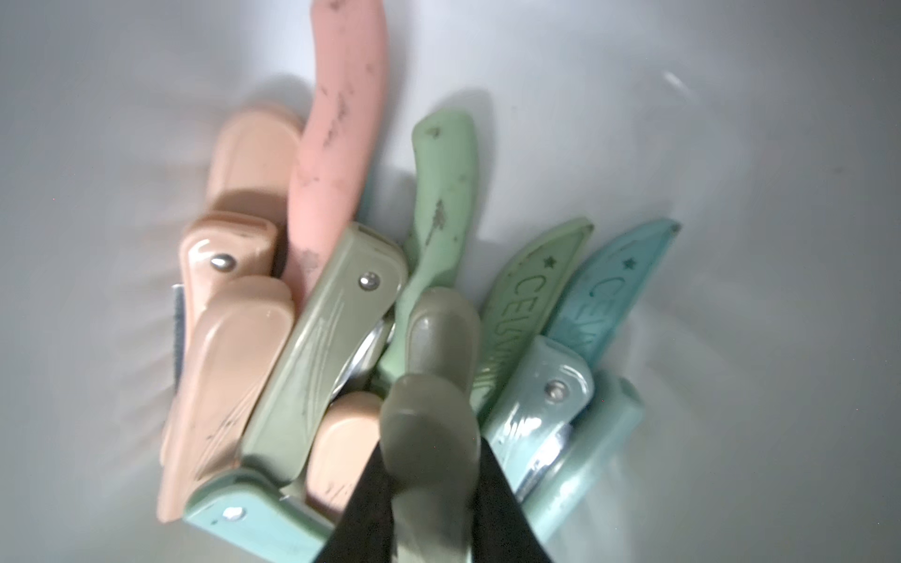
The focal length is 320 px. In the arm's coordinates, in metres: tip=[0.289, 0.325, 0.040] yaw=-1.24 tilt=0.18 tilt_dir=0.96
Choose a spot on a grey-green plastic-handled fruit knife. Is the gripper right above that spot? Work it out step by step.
Grey-green plastic-handled fruit knife: pixel (436, 380)
Going straight down, the gripper lands at: (438, 456)
Gap right in the picture ≈ -0.001 m
Gap up in the picture ≈ 0.029 m
Picture right, in the arm's axes = (cos(yaw), sin(yaw)) = (cos(-1.24), sin(-1.24)) = (0.325, -0.946)
Picture up, in the arm's axes = (-sin(yaw), cos(yaw)) = (0.946, 0.325)
Move = gap right × picture right + gap up × picture up = -0.001 × (0.325, -0.946) + 0.029 × (0.946, 0.325) = (0.027, 0.010) m
Target = tip + move = (0.289, 0.325) + (0.027, 0.010) = (0.316, 0.335) m
Distance to move = √(0.027² + 0.010²) = 0.029 m
Lined up (within 0.02 m)? 0.029 ≥ 0.02, so no
